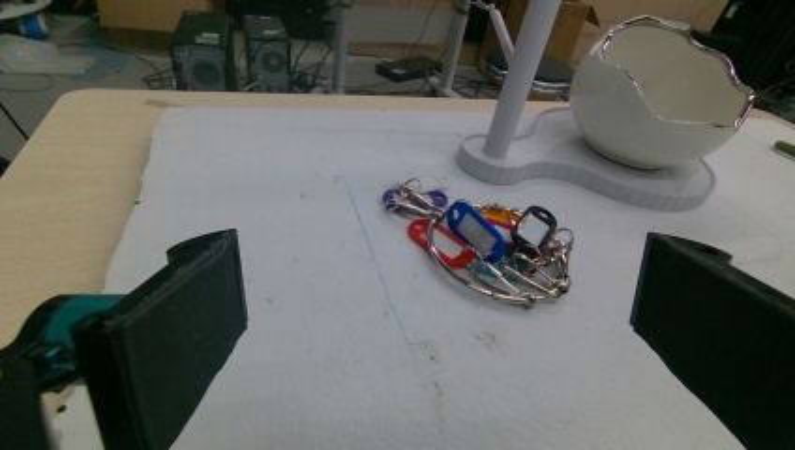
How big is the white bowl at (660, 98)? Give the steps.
Actual size: about 12.4 cm
Edge pixels: (589, 52), (719, 145)
Apparent size = sqrt((719 - 589)^2 + (145 - 52)^2) = 160 px
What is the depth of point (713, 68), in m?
0.356
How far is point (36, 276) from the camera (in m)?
0.216
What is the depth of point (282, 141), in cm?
32.3
